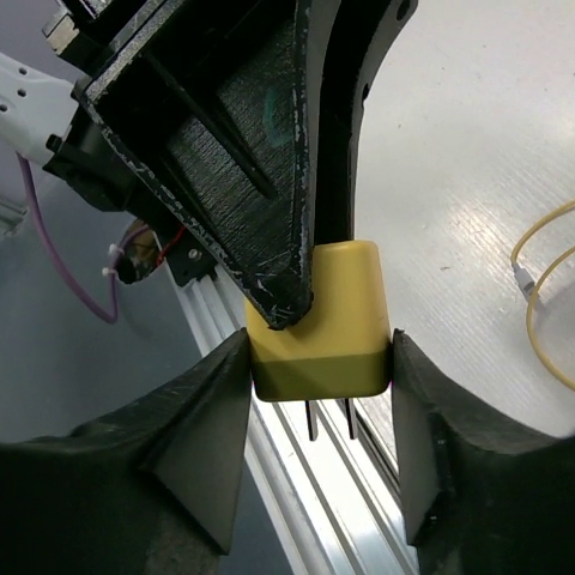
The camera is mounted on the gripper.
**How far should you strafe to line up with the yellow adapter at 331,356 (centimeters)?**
Right: 0.3 centimetres.

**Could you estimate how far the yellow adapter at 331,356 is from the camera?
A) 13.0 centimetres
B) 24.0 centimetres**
A

